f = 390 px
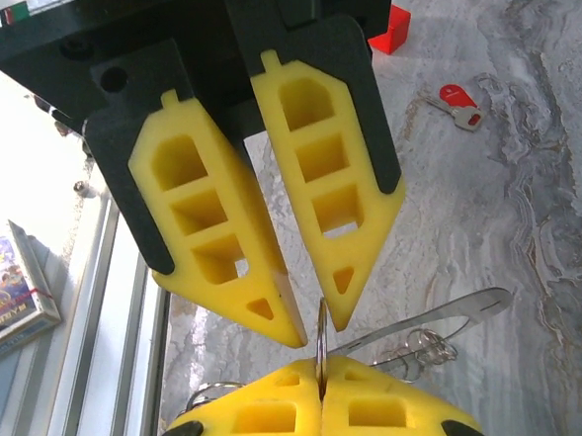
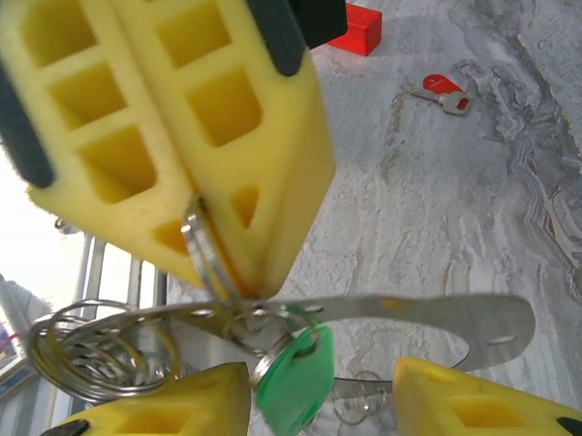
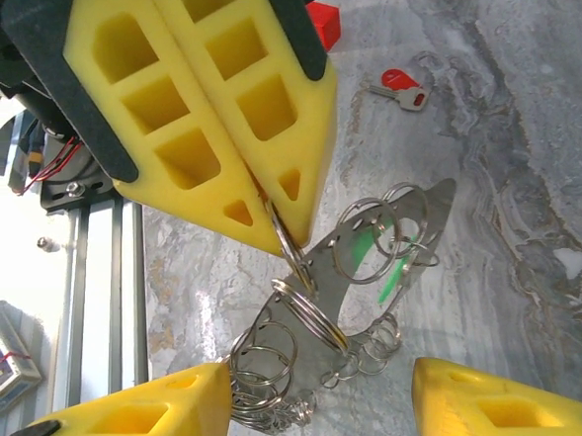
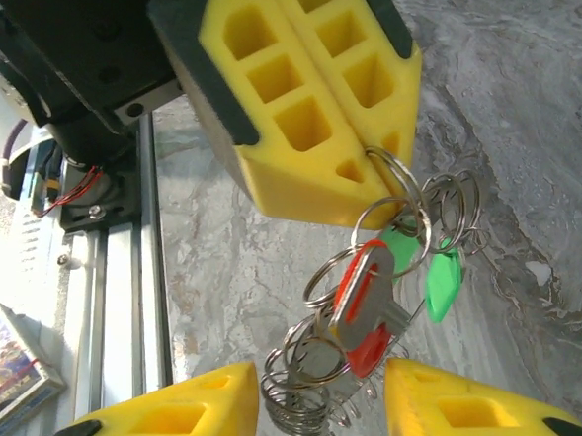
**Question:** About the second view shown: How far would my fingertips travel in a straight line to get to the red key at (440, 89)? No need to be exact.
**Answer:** About 30 centimetres straight-line.

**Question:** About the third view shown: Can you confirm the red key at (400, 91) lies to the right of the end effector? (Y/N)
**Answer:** Y

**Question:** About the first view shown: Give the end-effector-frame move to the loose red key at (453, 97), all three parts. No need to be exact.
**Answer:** 12 centimetres to the right, 4 centimetres up and 29 centimetres forward, relative to the hand.

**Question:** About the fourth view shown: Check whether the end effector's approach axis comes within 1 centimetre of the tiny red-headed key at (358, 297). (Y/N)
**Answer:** N

